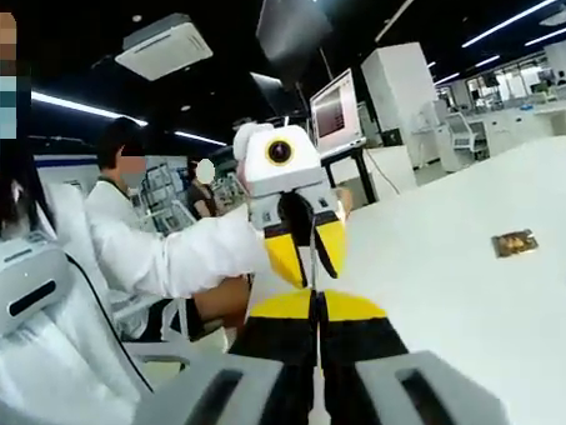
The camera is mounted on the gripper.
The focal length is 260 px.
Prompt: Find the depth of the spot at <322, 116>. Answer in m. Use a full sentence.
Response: The spot at <322, 116> has a depth from the camera of 0.97 m.

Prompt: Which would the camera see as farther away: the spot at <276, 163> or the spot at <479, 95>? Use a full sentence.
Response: In terms of distance to the camera, between the spot at <276, 163> and the spot at <479, 95> the larger belongs to the spot at <479, 95>.

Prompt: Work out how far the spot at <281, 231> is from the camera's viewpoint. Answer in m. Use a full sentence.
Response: In this image, the depth of the spot at <281, 231> is roughly 0.21 m.

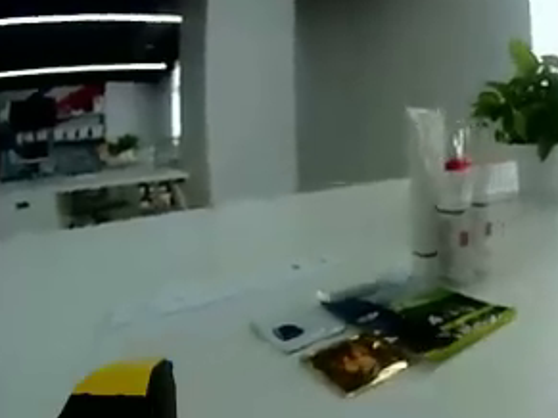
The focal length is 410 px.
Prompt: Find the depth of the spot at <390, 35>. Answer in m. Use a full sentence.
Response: The spot at <390, 35> has a depth from the camera of 2.80 m.

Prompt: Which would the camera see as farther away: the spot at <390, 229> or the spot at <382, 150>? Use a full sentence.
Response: In terms of distance to the camera, between the spot at <390, 229> and the spot at <382, 150> the larger belongs to the spot at <382, 150>.

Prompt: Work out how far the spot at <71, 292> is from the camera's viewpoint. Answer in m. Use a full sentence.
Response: In this image, the depth of the spot at <71, 292> is roughly 0.47 m.

